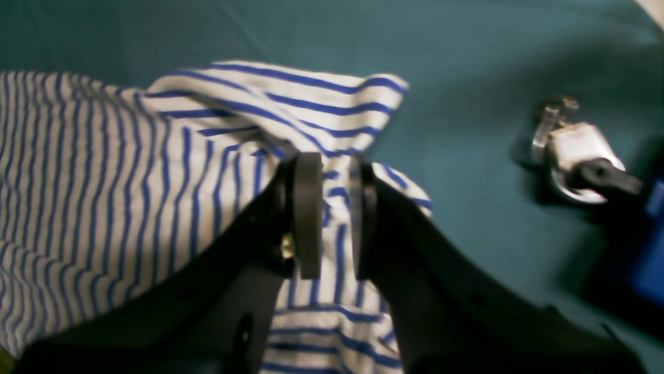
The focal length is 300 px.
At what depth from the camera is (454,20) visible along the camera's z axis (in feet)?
0.63

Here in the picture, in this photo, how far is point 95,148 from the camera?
0.26 meters

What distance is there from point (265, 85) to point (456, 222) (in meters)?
0.17

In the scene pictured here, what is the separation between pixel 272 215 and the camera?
3.28 inches

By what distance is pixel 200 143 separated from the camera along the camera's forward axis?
0.23m

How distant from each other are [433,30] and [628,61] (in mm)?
117

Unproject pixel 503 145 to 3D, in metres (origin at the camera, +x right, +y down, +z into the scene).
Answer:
(0.112, -0.027, 0.192)

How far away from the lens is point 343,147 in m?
0.20

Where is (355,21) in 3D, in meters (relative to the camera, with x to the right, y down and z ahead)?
(0.016, -0.115, 0.206)

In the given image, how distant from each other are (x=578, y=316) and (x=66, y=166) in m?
0.42

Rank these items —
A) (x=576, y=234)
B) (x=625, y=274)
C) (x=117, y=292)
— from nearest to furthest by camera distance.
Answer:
(x=625, y=274) < (x=576, y=234) < (x=117, y=292)

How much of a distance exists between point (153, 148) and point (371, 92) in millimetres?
180

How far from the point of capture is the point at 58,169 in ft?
0.89

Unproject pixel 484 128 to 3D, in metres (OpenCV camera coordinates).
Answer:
(0.100, -0.038, 0.194)

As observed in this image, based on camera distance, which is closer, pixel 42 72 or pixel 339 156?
pixel 339 156

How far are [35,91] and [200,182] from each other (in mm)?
198

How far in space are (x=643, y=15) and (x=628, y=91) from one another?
4.5cm

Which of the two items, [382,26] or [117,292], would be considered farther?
[117,292]

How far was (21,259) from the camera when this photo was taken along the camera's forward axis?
0.945 ft

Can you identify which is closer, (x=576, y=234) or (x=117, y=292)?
(x=576, y=234)

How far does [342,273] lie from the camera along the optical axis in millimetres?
211

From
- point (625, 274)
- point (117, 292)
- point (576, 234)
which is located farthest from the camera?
point (117, 292)

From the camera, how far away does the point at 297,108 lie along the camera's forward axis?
0.21 meters
